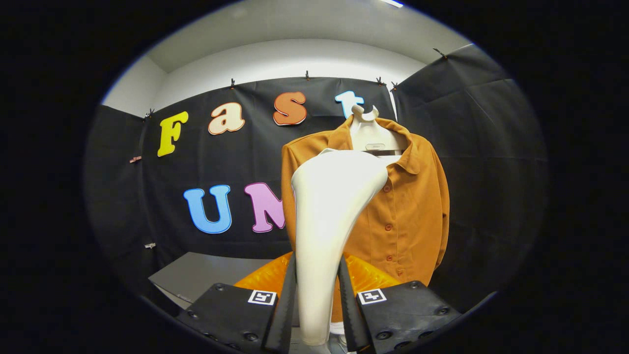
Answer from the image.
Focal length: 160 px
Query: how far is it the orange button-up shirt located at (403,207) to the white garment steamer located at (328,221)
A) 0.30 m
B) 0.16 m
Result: A
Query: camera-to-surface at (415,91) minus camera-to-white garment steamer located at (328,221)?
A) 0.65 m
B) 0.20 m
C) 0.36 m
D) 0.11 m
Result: A
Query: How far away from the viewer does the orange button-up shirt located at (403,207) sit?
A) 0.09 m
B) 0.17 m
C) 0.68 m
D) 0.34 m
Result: D
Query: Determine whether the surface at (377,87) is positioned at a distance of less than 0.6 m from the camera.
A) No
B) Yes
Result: A
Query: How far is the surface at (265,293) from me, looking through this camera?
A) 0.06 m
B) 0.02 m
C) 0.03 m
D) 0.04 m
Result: A
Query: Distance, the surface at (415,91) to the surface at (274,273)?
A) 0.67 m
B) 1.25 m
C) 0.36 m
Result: B
